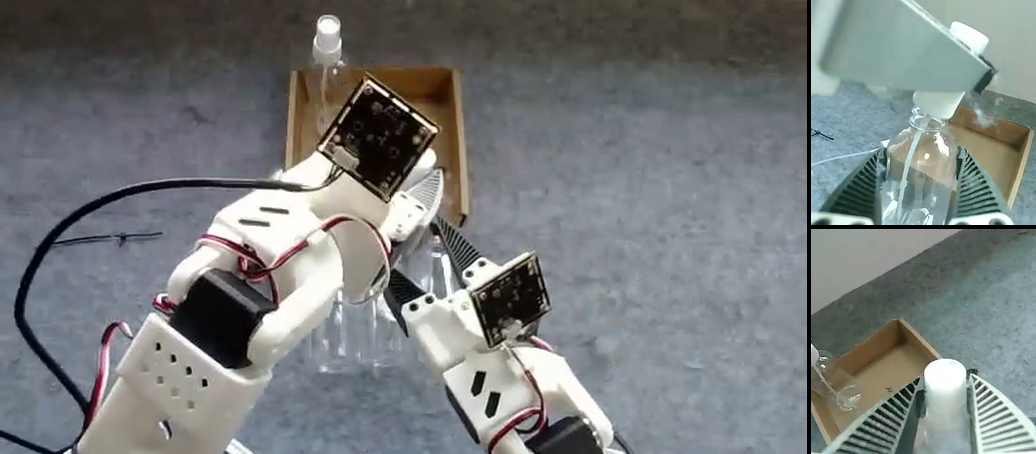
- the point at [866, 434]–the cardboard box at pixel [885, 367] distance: 11.0 inches.
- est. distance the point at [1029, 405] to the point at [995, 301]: 6.7 inches.
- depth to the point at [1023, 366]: 13.1 inches.
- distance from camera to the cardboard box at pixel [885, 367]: 14.6 inches.
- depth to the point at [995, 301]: 16.0 inches.
